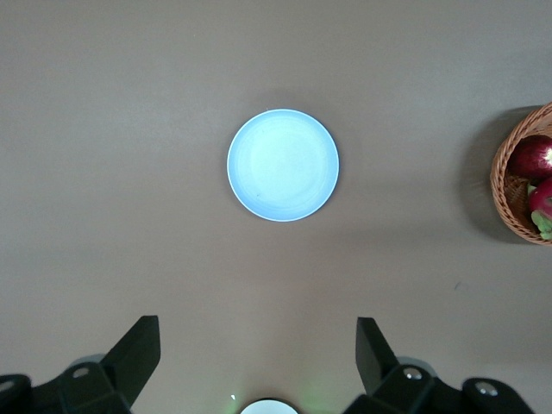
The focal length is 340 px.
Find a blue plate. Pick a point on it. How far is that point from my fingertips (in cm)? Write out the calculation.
Where the fingertips would meet: pixel (257, 337), depth ≈ 16.4 cm
Blue plate: pixel (283, 164), depth ≈ 61.5 cm
Forward = object depth − fingertip depth = 61.5 − 16.4 = 45.1 cm
Right of the fingertips ≈ 1.9 cm
Down from the fingertips ≈ -14.7 cm
Total distance = √(forward² + right² + down²) = √(45.1² + 1.9² + (-14.7)²) = 47.5 cm
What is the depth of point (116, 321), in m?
0.696
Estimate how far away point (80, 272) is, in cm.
67.8
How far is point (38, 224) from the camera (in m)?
0.661
